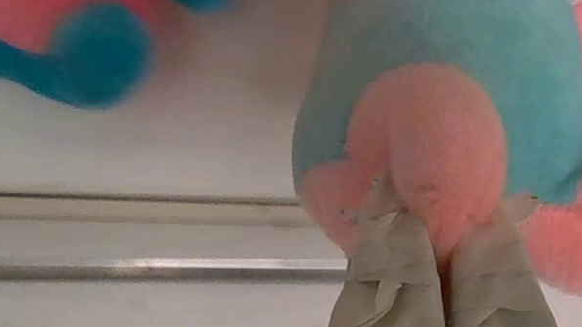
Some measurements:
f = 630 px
Between the pink toy located at (x=460, y=16) and the spot at (x=8, y=121), which is at greater depth? Format: JSON
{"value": "spot at (x=8, y=121)"}
Find the depth of the spot at (x=341, y=158). Measure in centimetres. A rough figure will do. Format: JSON
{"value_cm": 15}
